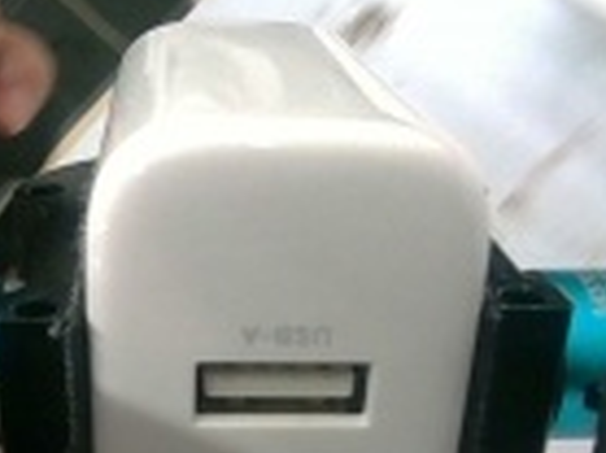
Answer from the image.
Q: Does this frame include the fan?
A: no
Q: Depth to the surface at (403, 28), please.
A: 366 mm
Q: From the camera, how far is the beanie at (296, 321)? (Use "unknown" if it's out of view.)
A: unknown
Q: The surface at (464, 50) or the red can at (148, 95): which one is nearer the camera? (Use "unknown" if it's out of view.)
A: unknown
Q: What is the distance between the camera and the surface at (215, 111)?
A: 79 mm
Q: What is the distance between the camera and the white charger at (285, 420)? (Use "unknown" if it's out of view.)
A: 85 mm
